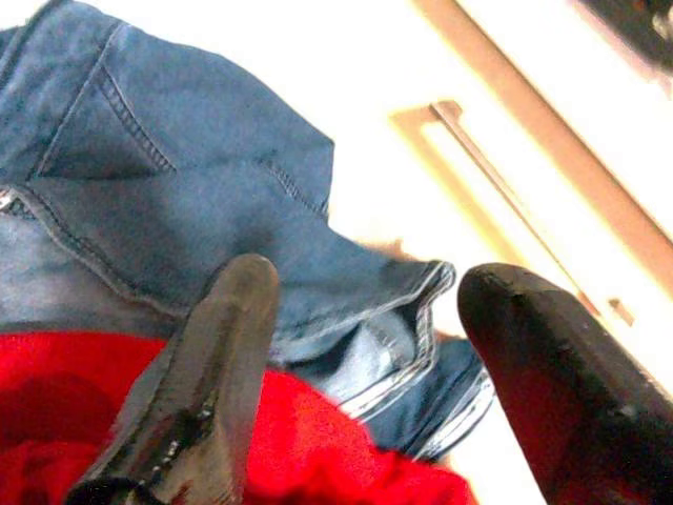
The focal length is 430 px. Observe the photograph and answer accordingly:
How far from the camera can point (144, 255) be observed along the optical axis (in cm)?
19.6

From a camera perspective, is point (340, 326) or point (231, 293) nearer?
point (231, 293)

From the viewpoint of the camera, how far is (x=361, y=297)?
0.222m

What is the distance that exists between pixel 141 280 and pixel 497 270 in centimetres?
15.7

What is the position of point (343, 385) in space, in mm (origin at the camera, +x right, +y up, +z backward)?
(4, -69, -212)

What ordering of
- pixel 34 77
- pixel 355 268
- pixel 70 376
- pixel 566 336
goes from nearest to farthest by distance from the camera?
pixel 566 336 → pixel 70 376 → pixel 34 77 → pixel 355 268

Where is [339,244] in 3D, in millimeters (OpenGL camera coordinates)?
(2, 1, -259)

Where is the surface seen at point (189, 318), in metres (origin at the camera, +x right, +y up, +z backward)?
(-0.025, -0.012, -0.072)

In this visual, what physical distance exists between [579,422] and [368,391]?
165mm

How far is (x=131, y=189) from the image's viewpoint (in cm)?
21.0

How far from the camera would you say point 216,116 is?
241 millimetres

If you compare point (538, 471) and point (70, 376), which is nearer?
point (538, 471)

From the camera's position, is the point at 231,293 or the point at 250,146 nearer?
the point at 231,293

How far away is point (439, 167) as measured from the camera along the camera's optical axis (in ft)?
1.025

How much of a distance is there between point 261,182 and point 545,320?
0.653ft

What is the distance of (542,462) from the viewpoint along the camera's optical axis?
71mm

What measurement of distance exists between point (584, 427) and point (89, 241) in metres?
0.194

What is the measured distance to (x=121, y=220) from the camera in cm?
19.9

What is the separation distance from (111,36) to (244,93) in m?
0.072

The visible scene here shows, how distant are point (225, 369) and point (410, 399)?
18.9 centimetres

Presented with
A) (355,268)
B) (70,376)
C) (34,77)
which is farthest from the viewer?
(355,268)

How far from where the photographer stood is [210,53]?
240 mm

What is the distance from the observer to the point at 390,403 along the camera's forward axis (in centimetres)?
22.4
